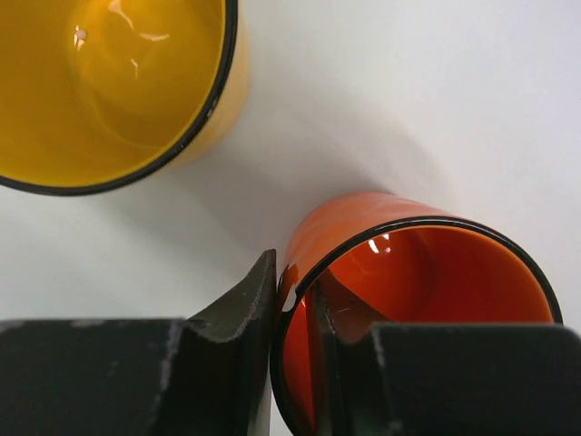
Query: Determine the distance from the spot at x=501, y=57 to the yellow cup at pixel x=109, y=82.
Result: approx. 0.182 m
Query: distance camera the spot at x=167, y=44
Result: approx. 0.156 m
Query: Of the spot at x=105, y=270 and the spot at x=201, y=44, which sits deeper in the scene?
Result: the spot at x=105, y=270
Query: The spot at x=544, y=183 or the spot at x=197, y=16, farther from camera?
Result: the spot at x=544, y=183
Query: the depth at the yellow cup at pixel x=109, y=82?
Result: approx. 0.158 m
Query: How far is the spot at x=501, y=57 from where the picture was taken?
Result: approx. 0.167 m
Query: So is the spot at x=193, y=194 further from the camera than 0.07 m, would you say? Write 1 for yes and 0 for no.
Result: 1
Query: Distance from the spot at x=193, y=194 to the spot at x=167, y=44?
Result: approx. 0.068 m
